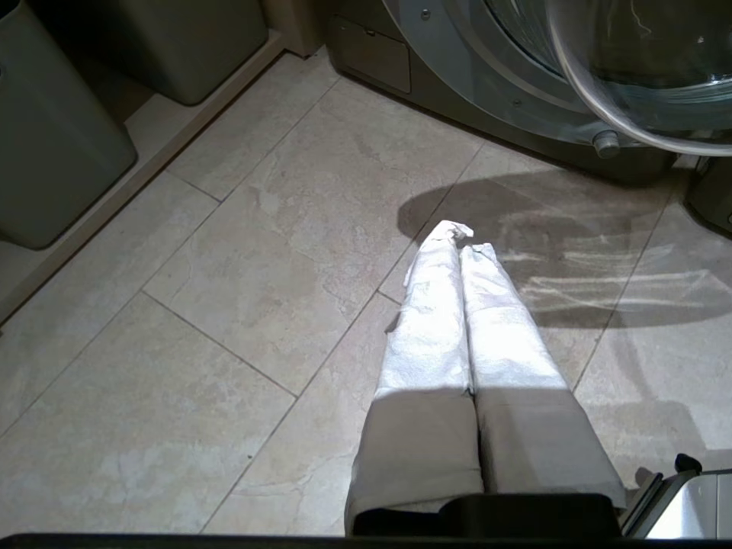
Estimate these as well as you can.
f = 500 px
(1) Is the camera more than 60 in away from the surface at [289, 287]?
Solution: no
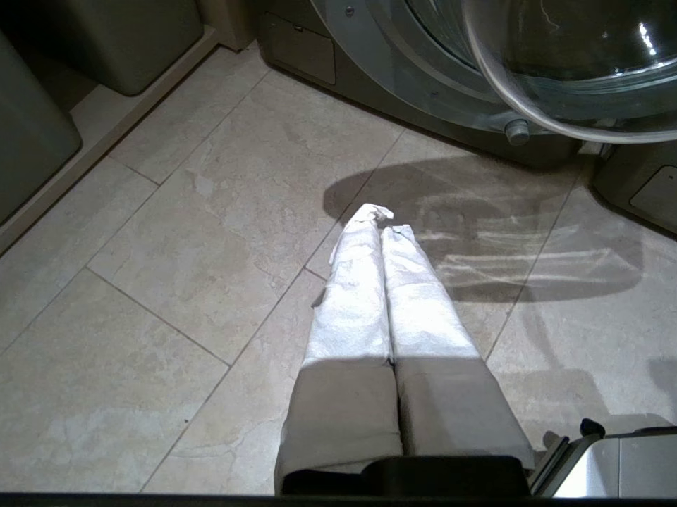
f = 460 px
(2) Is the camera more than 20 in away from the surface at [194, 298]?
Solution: yes
